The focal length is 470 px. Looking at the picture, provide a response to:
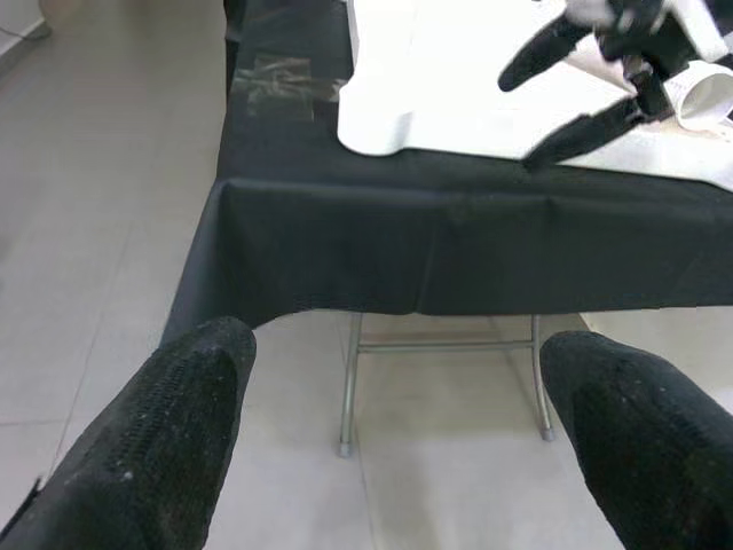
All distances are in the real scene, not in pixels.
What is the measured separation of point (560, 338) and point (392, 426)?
2.918 feet

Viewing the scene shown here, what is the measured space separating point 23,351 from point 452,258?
94.8 cm

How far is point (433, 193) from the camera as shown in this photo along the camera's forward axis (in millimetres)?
330

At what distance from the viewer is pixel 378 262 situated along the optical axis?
35.3 cm

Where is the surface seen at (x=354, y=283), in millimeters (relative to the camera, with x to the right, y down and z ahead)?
(-13, 6, 363)

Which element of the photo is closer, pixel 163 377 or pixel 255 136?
pixel 163 377

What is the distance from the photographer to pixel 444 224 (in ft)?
1.118

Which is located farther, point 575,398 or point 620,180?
point 620,180

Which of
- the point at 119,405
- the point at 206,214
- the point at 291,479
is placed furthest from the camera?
the point at 291,479

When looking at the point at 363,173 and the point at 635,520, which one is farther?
the point at 363,173

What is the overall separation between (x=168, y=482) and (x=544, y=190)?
0.338 m

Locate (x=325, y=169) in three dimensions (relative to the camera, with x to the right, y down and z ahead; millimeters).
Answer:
(-32, -74, 323)

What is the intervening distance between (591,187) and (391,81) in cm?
17.6

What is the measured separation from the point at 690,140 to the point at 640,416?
1.299 feet

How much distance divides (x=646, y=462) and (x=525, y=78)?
29.0 cm

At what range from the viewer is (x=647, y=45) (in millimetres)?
221

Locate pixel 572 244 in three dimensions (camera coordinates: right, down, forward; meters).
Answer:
(0.155, -0.025, 0.364)

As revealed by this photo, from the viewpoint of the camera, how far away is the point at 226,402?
8.0 centimetres

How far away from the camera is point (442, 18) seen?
0.554m

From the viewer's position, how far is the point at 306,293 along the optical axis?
1.191 ft

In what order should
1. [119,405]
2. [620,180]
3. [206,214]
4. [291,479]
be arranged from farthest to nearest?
[291,479]
[620,180]
[206,214]
[119,405]

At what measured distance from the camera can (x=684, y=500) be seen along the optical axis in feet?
0.202

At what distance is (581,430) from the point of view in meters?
0.083
